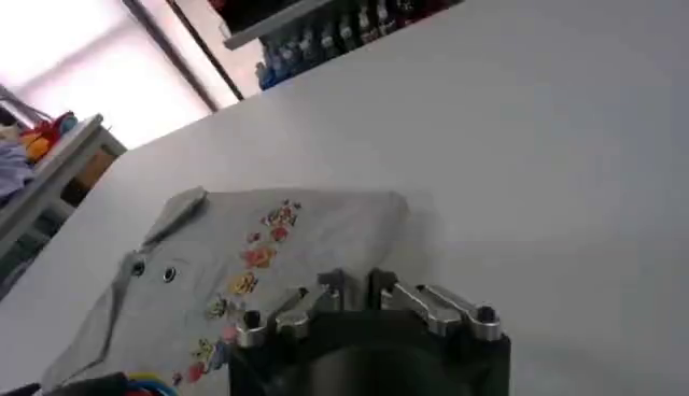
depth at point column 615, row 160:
9 inches.
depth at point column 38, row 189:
36 inches.
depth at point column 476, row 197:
10 inches.
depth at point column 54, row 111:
93 inches.
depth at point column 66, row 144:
40 inches.
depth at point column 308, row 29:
53 inches.
